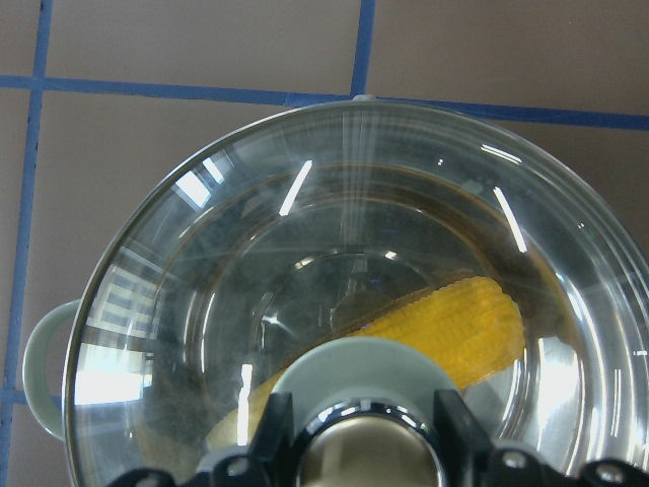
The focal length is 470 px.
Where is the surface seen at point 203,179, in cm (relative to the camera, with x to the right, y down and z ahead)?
(-5.5, -2.7, 20.3)

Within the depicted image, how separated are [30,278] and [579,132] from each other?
40.8 cm

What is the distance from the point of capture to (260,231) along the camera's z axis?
249mm

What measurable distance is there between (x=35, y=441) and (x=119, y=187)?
202 mm

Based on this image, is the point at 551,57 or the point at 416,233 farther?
the point at 551,57

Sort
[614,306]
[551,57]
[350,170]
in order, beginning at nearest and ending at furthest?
[614,306], [350,170], [551,57]

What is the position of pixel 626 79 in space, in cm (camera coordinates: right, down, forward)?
(19.8, -10.8, 31.1)

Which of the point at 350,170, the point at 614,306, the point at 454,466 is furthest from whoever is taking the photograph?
the point at 350,170

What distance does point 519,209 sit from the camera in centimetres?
19.7

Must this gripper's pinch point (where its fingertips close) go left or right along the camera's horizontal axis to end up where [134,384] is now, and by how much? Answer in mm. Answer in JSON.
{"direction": "left", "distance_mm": 99}

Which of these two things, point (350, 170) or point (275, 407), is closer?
point (275, 407)

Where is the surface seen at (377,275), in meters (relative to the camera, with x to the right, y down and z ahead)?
(0.029, 0.022, 0.289)

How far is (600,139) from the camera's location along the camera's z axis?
0.312 m

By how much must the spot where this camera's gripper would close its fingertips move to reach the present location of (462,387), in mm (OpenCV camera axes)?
(55, 12, 72)

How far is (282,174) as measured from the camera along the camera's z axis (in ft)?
0.731

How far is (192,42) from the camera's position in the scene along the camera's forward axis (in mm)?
342

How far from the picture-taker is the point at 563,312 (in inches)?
8.14

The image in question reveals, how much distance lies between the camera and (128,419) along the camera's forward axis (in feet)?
0.681

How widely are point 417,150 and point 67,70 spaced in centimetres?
29.2

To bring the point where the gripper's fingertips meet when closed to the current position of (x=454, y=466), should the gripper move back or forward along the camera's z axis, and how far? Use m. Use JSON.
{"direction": "back", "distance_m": 0.029}

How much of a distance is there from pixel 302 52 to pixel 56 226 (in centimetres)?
22.4

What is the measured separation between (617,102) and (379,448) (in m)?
0.298

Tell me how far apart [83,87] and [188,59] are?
8.3 cm

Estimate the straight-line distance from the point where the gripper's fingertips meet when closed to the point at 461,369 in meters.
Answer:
0.085

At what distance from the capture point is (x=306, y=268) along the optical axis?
0.946 feet

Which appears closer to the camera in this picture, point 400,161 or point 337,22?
point 400,161

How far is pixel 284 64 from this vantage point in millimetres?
335
